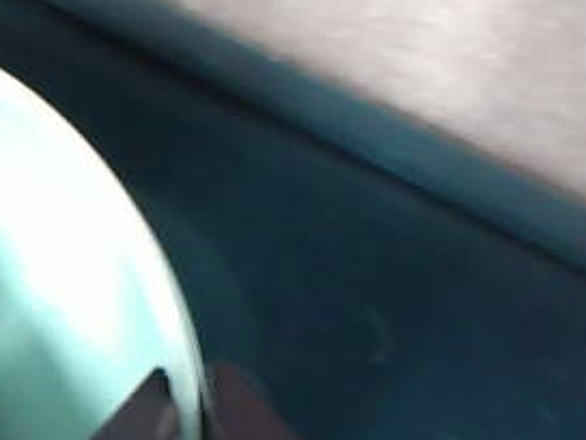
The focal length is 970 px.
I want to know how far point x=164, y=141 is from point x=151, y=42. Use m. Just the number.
0.020
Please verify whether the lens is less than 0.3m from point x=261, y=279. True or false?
true
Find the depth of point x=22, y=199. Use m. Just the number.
0.148
